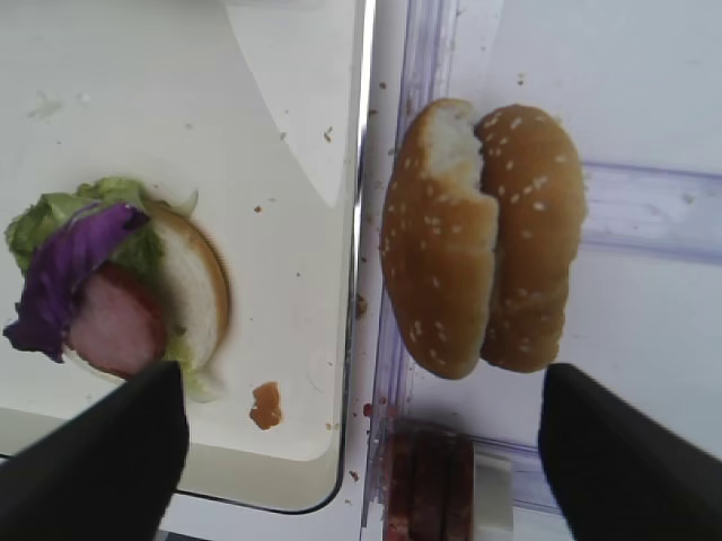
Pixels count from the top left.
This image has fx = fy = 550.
Placing a thin print of this photo face up on a lightbox and looking down, which side would the purple cabbage strip appear on: right or left?
Left.
Suppose someone nudged the meat patty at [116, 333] closer to the gripper. In the camera's view, would it shift right or left?
Right.
